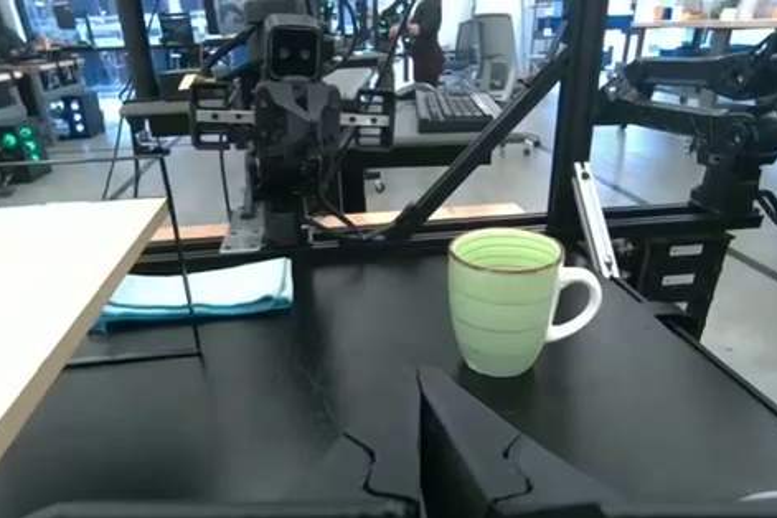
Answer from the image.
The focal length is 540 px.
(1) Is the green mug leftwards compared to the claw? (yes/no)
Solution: No.
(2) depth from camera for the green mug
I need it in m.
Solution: ~0.396 m.
